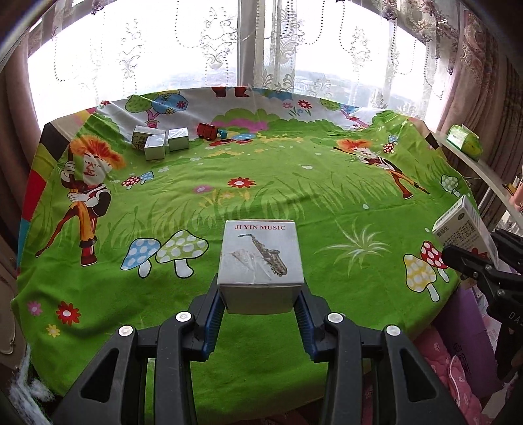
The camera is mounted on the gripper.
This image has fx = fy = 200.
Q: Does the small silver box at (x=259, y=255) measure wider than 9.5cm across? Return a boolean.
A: false
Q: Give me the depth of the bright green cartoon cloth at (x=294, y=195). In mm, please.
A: 276mm
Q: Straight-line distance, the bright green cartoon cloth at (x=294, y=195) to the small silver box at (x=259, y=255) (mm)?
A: 194mm
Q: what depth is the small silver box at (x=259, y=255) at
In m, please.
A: 0.096m
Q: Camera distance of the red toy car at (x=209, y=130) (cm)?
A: 41.1cm
